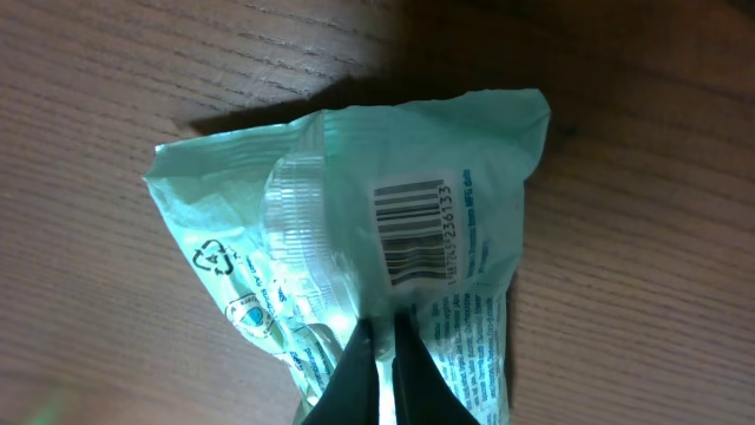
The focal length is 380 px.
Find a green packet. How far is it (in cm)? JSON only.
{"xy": [342, 213], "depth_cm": 7.9}
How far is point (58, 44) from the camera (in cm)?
8.7
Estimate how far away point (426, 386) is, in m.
0.06
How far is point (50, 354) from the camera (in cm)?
15.8
